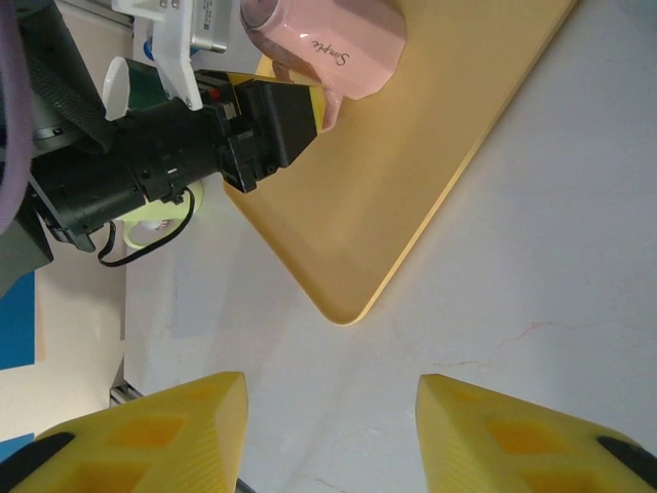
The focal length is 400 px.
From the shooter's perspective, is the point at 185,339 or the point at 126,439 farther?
the point at 185,339

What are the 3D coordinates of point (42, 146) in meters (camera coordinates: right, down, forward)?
(-0.145, -0.051, 0.204)

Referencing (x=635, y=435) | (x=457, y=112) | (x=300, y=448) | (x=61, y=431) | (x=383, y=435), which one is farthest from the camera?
(x=300, y=448)

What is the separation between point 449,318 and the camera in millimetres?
299

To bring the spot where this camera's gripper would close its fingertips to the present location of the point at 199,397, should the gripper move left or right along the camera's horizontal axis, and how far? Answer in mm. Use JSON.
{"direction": "left", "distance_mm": 26}

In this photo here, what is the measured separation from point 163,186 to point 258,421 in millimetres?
318

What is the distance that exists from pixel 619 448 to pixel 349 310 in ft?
0.99

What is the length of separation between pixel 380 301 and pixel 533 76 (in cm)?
19.8

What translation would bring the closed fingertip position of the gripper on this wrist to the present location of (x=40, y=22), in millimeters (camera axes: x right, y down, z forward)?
(-130, -134, 86)

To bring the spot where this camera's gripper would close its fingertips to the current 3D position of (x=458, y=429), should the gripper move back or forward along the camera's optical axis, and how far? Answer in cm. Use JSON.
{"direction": "back", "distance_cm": 2.7}

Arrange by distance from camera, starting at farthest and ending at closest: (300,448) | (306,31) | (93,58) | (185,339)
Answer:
1. (93,58)
2. (185,339)
3. (300,448)
4. (306,31)

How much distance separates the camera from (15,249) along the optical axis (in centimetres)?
21.2

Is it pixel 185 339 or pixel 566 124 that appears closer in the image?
pixel 566 124

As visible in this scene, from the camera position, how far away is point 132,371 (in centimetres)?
72.5

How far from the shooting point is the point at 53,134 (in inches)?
7.99

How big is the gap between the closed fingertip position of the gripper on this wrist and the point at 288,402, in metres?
0.36

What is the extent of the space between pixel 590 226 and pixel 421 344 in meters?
0.14

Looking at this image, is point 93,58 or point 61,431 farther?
point 93,58

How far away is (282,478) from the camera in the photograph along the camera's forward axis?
0.43 metres

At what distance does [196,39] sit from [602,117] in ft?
0.80

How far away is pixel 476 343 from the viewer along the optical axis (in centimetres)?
28.4

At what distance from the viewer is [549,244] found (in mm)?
251

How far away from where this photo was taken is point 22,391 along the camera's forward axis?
2.269 feet

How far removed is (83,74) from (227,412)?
0.665 feet

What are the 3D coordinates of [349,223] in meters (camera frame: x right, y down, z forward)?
(0.021, -0.021, 0.362)

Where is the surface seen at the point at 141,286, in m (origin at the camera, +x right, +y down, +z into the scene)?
(-0.320, 0.068, 0.694)

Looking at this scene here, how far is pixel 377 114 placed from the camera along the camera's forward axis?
0.34m
